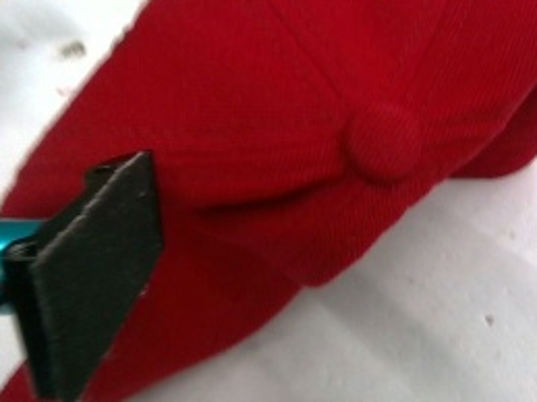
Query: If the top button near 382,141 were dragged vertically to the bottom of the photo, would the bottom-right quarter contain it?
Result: Yes
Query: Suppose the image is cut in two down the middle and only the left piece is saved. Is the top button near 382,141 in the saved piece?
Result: No
